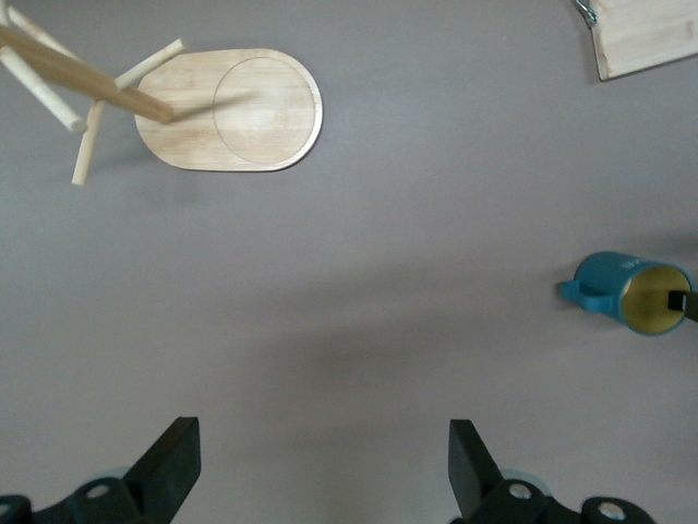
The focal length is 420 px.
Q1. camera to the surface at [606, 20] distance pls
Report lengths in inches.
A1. ~18.2in

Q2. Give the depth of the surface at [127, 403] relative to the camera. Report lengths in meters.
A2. ~0.560m

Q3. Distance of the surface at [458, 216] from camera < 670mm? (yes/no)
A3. yes

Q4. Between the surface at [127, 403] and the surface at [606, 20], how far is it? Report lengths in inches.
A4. ~29.3in

